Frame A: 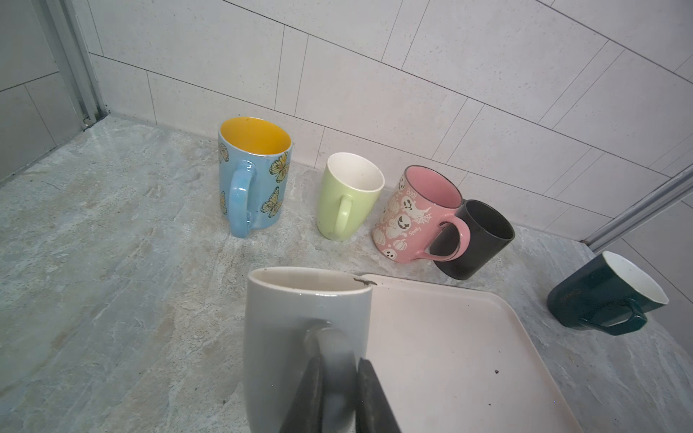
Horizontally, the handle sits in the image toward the left.
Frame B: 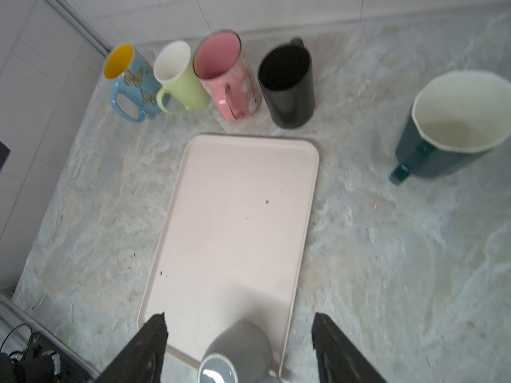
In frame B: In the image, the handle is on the right.
